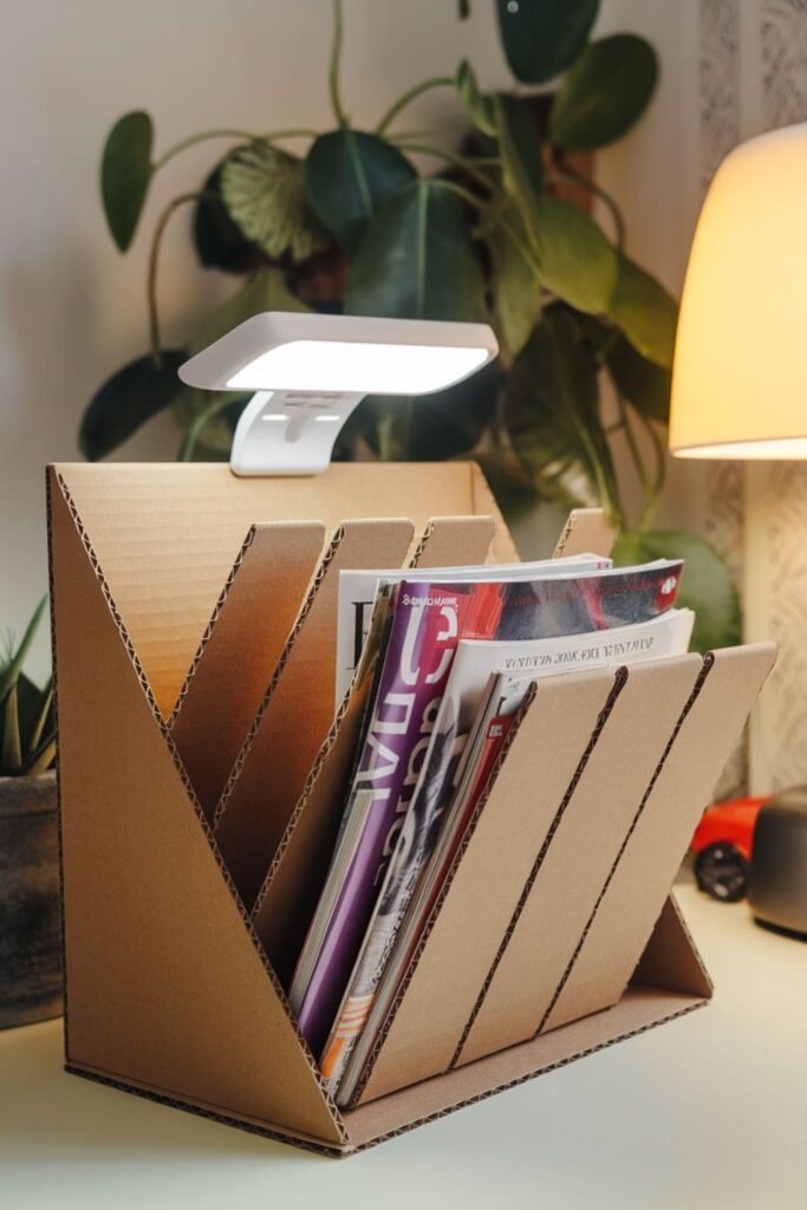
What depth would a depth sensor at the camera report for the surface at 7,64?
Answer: 1.40 metres.
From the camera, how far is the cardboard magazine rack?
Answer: 1.04 metres.
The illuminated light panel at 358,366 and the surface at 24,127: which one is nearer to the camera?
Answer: The illuminated light panel at 358,366.
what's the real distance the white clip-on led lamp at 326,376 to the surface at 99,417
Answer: 0.37 metres.
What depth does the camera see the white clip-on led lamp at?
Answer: 1.09 metres.
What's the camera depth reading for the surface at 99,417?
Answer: 1.43 metres.
